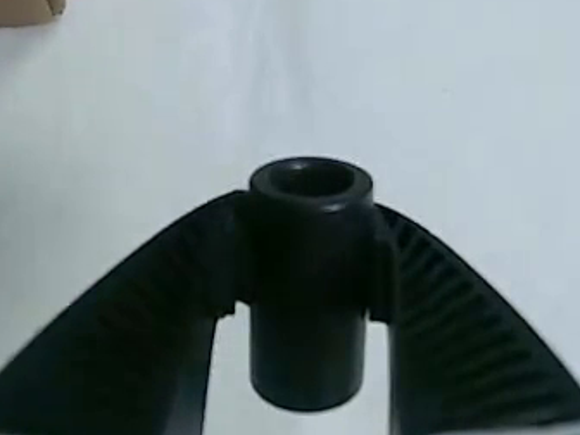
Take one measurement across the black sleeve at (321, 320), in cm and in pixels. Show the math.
Physical size ~ 4.2 cm
Endpoints: (313, 158), (326, 410)
Apparent size = sqrt((326 - 313)**2 + (410 - 158)**2) = 252 px
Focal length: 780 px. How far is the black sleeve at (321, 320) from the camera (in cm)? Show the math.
Distance from the camera = focal length * physical size / apparent size = 780 * 4.2 / 252 = 13.0 cm
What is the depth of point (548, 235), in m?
0.251
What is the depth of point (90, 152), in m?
0.236
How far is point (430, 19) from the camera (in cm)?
27.0
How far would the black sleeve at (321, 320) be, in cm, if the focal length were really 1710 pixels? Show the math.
Distance from the camera = focal length * physical size / apparent size = 1710 * 4.2 / 252 = 28.5 cm
